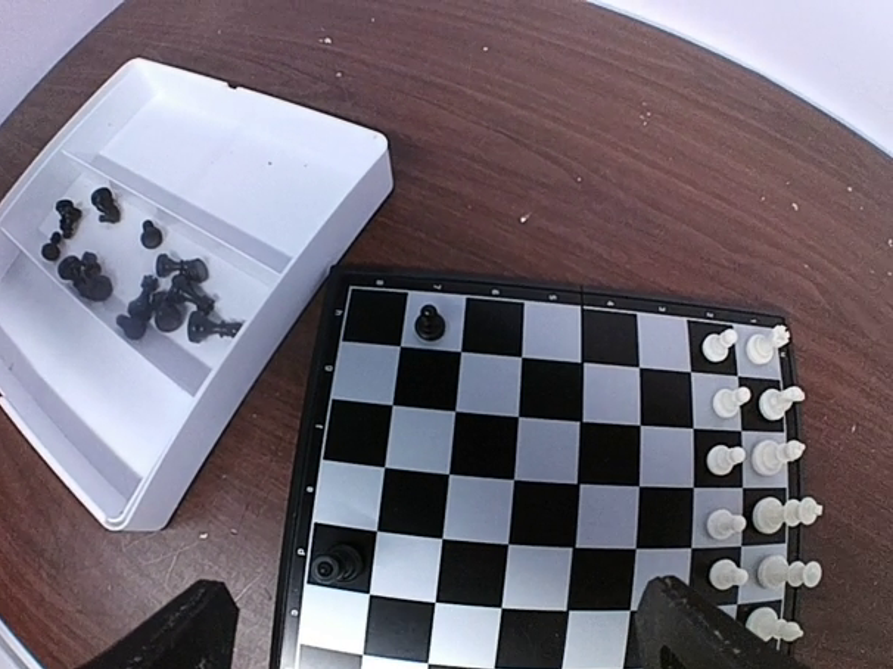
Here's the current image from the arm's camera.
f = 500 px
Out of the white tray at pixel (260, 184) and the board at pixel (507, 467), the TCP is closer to the board.
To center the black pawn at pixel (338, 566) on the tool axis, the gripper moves 45 millimeters to the left and 95 millimeters down.
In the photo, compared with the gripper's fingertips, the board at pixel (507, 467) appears higher.
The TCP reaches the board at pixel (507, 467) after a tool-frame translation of 36 millimeters to the right, 60 millimeters down and 131 millimeters forward.
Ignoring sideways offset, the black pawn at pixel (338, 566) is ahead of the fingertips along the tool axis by 98 millimeters.
